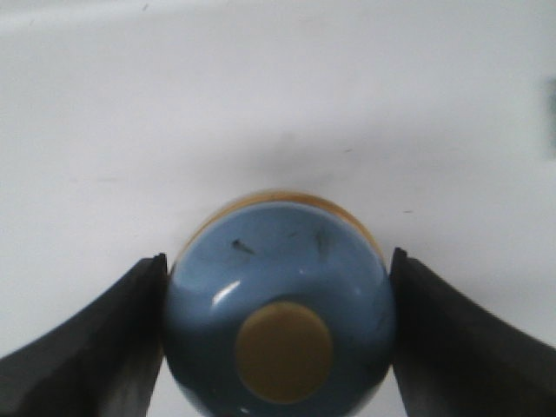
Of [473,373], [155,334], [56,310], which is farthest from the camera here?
[56,310]

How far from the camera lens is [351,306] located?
0.090 metres

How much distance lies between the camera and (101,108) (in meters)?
0.187

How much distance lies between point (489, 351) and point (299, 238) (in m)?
0.040

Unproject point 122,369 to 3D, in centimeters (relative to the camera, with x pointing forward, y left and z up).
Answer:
(8.7, 3.1, -3.6)

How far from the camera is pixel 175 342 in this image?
3.63 inches

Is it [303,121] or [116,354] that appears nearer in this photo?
[116,354]

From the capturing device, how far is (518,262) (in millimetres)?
189

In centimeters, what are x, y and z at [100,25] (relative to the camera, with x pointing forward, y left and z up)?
(18.7, 7.8, 7.1)

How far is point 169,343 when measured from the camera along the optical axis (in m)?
0.094

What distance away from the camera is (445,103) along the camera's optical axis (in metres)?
0.190

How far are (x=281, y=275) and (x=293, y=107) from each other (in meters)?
0.115

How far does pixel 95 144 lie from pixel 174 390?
0.367ft

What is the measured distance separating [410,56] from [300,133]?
59mm

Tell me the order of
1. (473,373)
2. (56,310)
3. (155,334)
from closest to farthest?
1. (473,373)
2. (155,334)
3. (56,310)

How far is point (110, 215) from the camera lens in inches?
7.34

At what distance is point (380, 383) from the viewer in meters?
0.095

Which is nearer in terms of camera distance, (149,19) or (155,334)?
(155,334)

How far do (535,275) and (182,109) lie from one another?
172mm

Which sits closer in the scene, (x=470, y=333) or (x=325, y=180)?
(x=470, y=333)

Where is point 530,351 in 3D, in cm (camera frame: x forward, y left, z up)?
(7.2, -4.2, -2.7)

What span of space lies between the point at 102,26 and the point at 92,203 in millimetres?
77

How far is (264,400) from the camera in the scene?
88 millimetres
